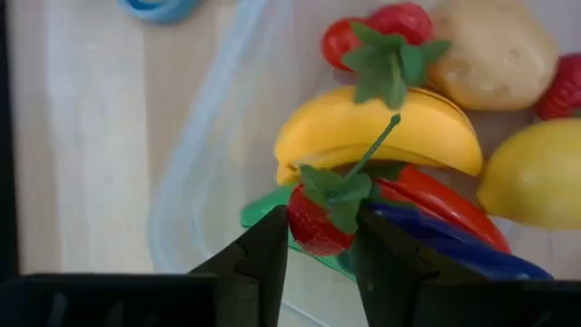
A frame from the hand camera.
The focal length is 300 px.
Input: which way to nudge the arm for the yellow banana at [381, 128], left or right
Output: Right.
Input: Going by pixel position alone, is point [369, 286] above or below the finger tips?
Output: Below.
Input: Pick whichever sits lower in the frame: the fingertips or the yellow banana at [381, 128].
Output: The fingertips.
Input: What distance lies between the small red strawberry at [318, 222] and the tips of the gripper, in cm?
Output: ~1.8 centimetres.
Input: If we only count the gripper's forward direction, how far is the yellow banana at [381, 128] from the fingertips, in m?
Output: ~0.019 metres.
